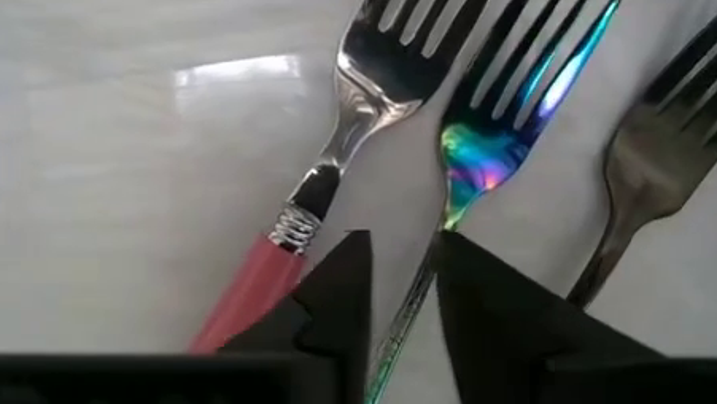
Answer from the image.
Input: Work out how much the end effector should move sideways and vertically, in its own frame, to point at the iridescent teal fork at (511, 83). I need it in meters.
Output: 0.028 m to the right, 0.029 m up
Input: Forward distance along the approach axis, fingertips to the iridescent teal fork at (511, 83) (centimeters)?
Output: roughly 3.4 cm
